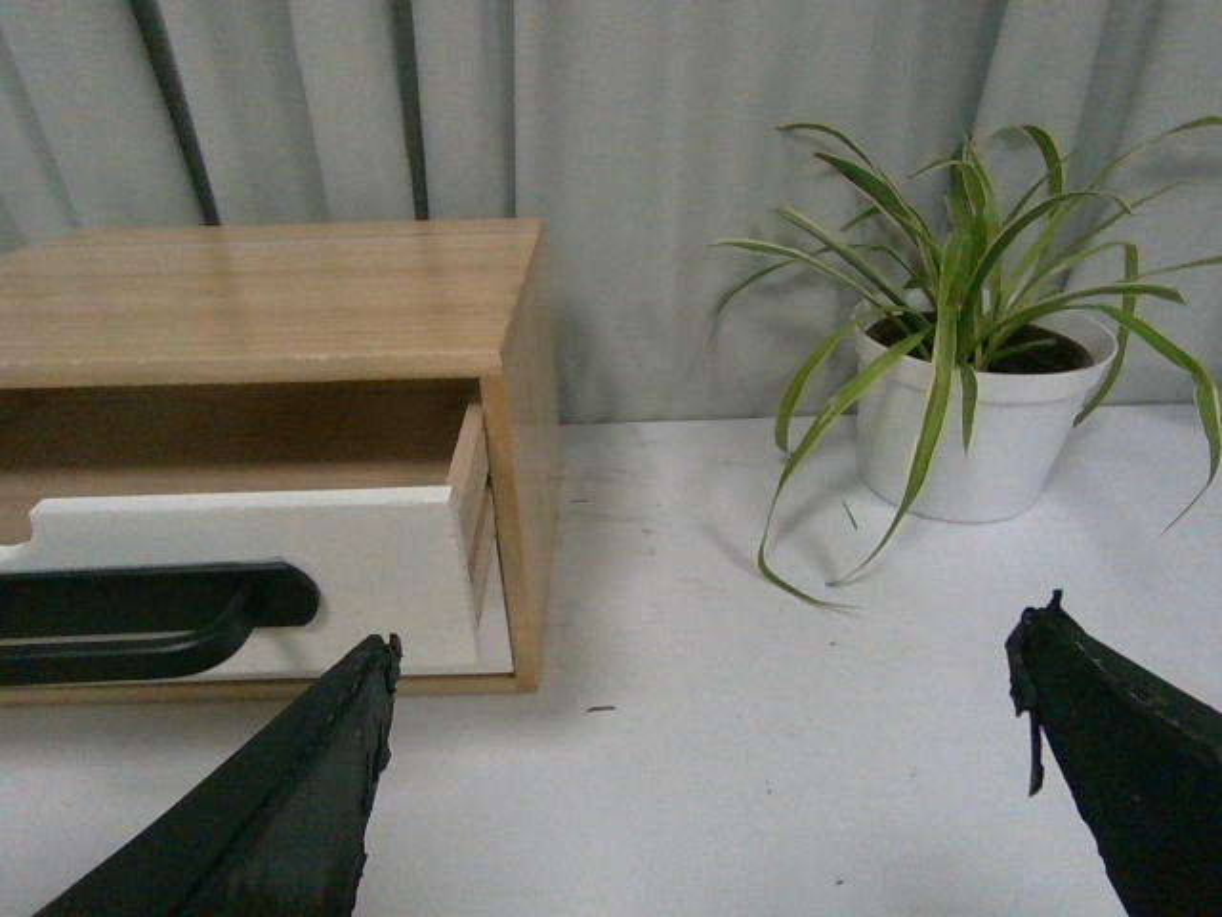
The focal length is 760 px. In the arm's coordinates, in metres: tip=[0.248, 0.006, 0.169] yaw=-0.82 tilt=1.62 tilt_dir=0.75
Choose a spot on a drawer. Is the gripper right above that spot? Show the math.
Drawer: at (251, 575)
Where the gripper would land: below the picture
Error right in the picture ~ -0.137 m
Error up in the picture ~ 0.139 m
Picture right, in the arm's axes = (cos(yaw), sin(yaw)) = (cos(-0.82), sin(-0.82)) = (0.682, -0.731)
Picture up, in the arm's axes = (-sin(yaw), cos(yaw)) = (0.731, 0.682)
Move = error right * picture right + error up * picture up = -0.137 * (0.682, -0.731) + 0.139 * (0.731, 0.682) = (0.008, 0.195) m
New position = tip + move = (0.248, 0.006) + (0.008, 0.195) = (0.256, 0.201) m
Distance to move = sqrt(0.008**2 + 0.195**2) = 0.195 m
Lined up (within 0.02 m)? 0.195 >= 0.02, so no
